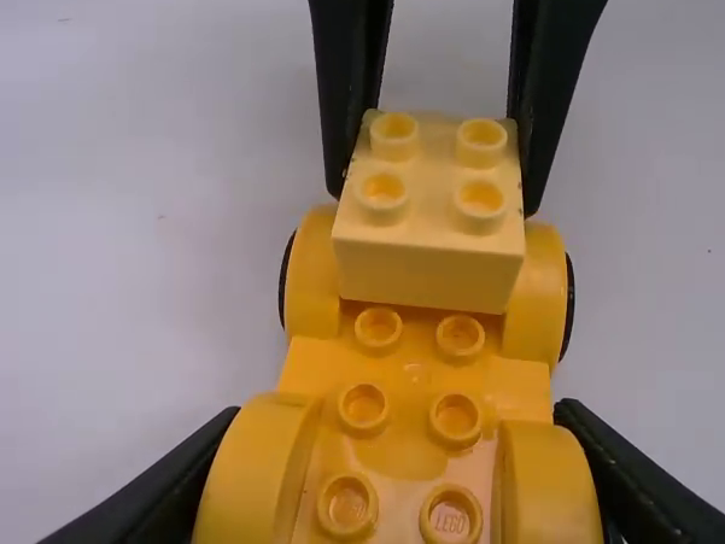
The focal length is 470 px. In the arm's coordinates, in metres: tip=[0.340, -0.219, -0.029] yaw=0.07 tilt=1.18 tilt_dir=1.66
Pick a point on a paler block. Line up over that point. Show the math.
Paler block: pixel (428, 270)
Going straight down, the gripper lands at: (398, 429)
Offset right in the image ≈ 0.007 m
Offset up in the image ≈ 0.017 m
Image right, in the arm's axes = (cos(yaw), sin(yaw)) = (cos(0.07), sin(0.07)) = (0.998, 0.070)
Image up, in the arm's axes = (-sin(yaw), cos(yaw)) = (-0.070, 0.998)
Move = offset right * image right + offset up * image up = 0.007 * (0.998, 0.070) + 0.017 * (-0.070, 0.998) = (0.006, 0.017) m
Goal = tip + move = (0.340, -0.219) + (0.006, 0.017) = (0.346, -0.202) m
Distance to move = sqrt(0.006^2 + 0.017^2) = 0.018 m
Lined up before the move (within 0.02 m)? 0.018 < 0.02, so yes
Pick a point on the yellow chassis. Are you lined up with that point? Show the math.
Yellow chassis: pixel (410, 381)
Going straight down, the gripper lands at: (398, 429)
Offset right in the image ≈ 0.003 m
Offset up in the image ≈ 0.005 m
Image right, in the arm's axes = (cos(yaw), sin(yaw)) = (cos(0.07), sin(0.07)) = (0.998, 0.070)
Image up, in the arm's axes = (-sin(yaw), cos(yaw)) = (-0.070, 0.998)
Move = offset right * image right + offset up * image up = 0.003 * (0.998, 0.070) + 0.005 * (-0.070, 0.998) = (0.003, 0.005) m
Goal = tip + move = (0.340, -0.219) + (0.003, 0.005) = (0.343, -0.214) m
Distance to move = sqrt(0.003^2 + 0.005^2) = 0.006 m
Lined up (within 0.02 m)? 0.006 < 0.02, so yes
